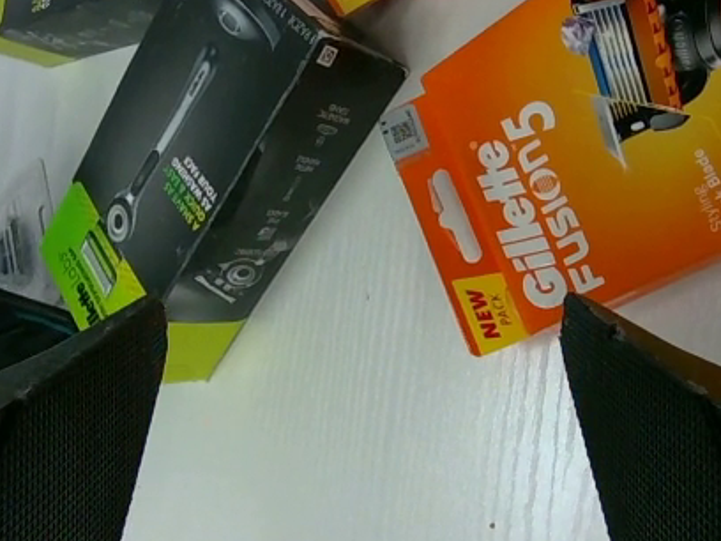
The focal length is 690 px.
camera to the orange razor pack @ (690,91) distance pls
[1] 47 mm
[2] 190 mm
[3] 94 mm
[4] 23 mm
2
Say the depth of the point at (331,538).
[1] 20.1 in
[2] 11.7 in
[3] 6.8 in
2
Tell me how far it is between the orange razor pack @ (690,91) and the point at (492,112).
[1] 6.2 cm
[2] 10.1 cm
1
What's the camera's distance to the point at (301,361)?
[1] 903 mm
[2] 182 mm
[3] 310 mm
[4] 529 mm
3
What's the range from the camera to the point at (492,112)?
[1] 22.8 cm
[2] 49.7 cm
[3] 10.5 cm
1
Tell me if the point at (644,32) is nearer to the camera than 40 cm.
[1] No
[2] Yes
2
